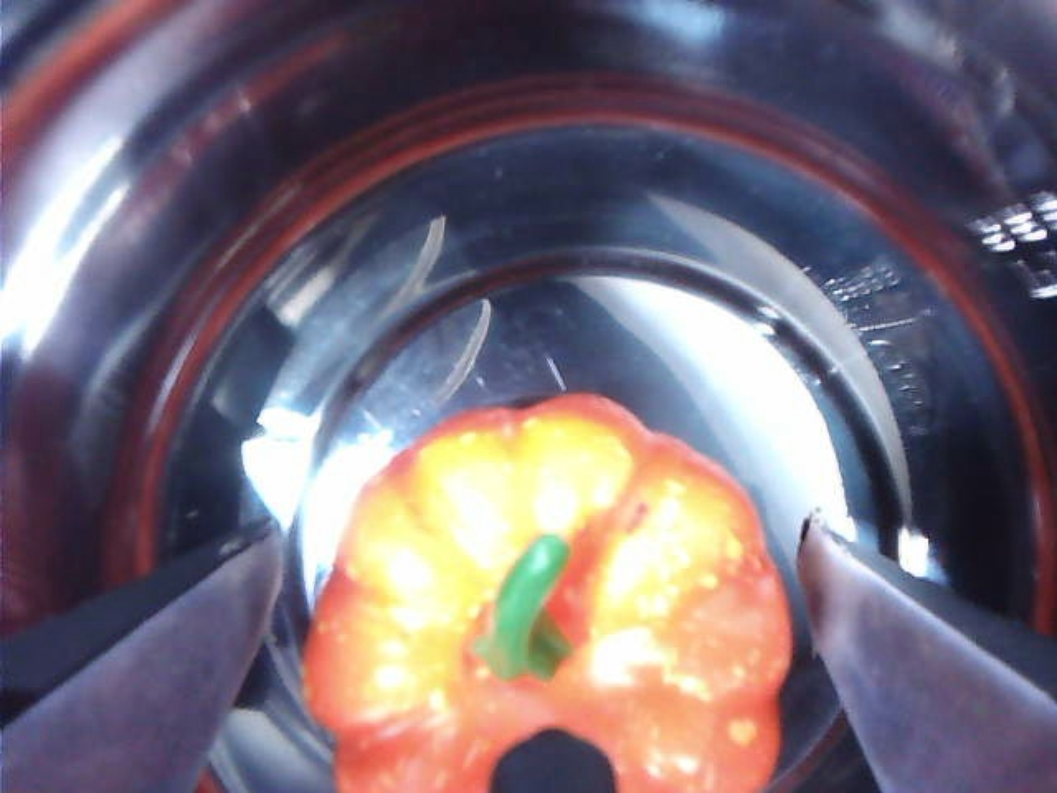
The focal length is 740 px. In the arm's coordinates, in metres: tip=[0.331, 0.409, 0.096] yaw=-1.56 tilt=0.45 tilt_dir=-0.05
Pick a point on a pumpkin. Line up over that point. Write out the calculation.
Pumpkin: pixel (562, 612)
Going straight down, the gripper lands at: (541, 538)
Error right in the picture: about 0.002 m
Error up in the picture: about -0.007 m
Picture right, in the arm's axes = (cos(yaw), sin(yaw)) = (cos(-1.56), sin(-1.56)) = (0.011, -1.000)
Picture up, in the arm's axes = (-sin(yaw), cos(yaw)) = (1.000, 0.011)
Move = error right * picture right + error up * picture up = 0.002 * (0.011, -1.000) + (-0.007) * (1.000, 0.011) = (-0.007, -0.002) m
New position = tip + move = (0.331, 0.409) + (-0.007, -0.002) = (0.324, 0.407) m
Length of the move = sqrt((-0.007)^2 + (-0.002)^2) = 0.007 m
Lined up before the move (within 0.02 m)? 0.007 < 0.02, so yes
